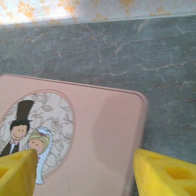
Prompt: Check the distance from my fingertips to the cartoon couple at 19,131.
Response: 0.143 meters

